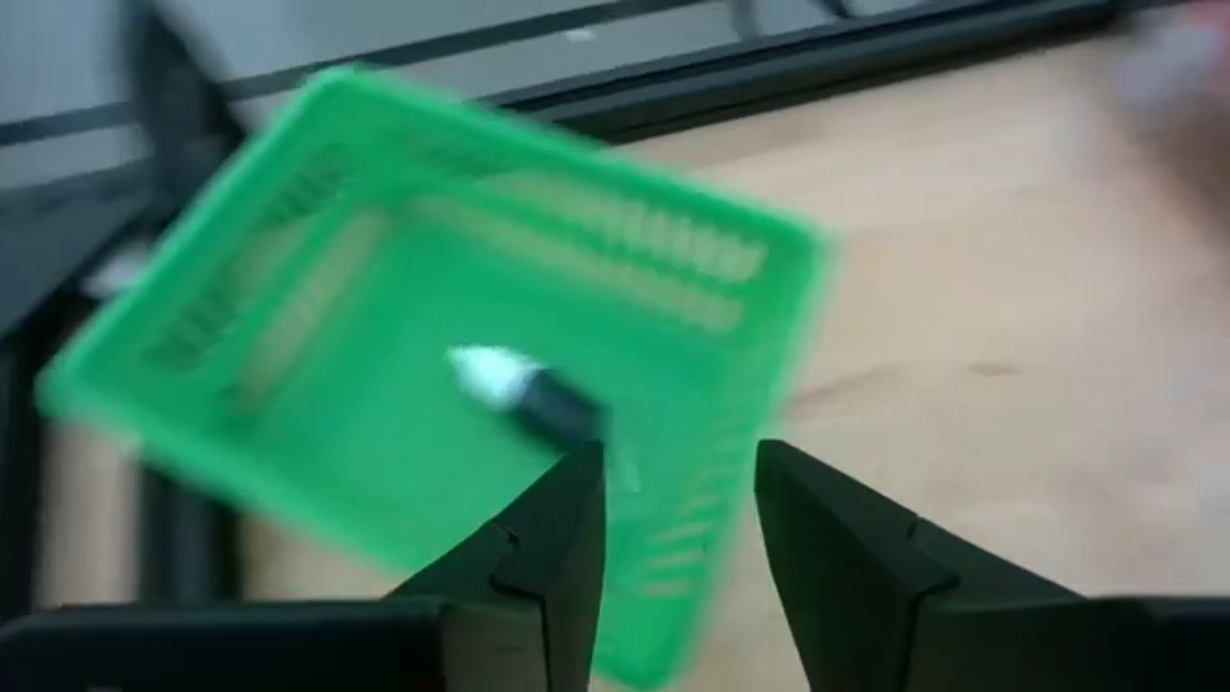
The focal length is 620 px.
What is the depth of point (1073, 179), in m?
0.229
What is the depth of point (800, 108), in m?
0.242
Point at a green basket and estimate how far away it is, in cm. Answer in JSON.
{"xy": [416, 227], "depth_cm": 21.7}
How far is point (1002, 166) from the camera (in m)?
0.231
